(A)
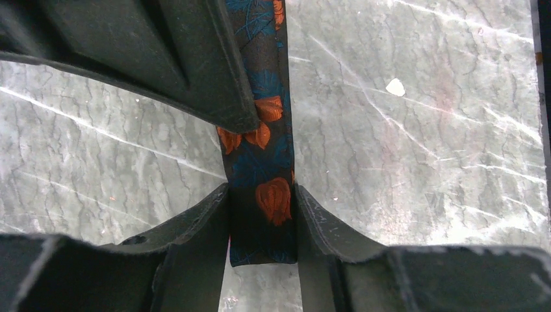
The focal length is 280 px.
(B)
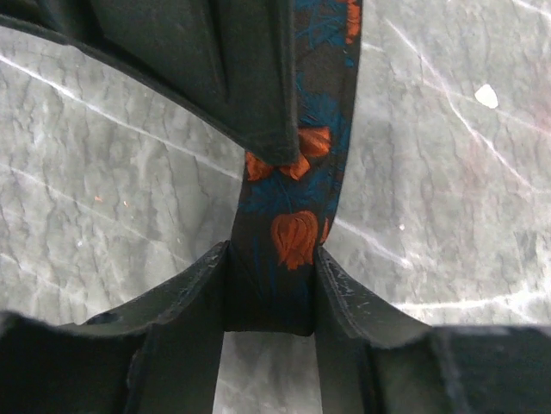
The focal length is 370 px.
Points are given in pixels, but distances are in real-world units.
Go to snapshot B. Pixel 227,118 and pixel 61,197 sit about 8.7cm from each other.
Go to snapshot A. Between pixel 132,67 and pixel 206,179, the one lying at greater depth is pixel 206,179.
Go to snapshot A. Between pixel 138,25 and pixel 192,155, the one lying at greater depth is pixel 192,155.
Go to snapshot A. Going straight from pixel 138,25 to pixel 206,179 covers 8.8cm.
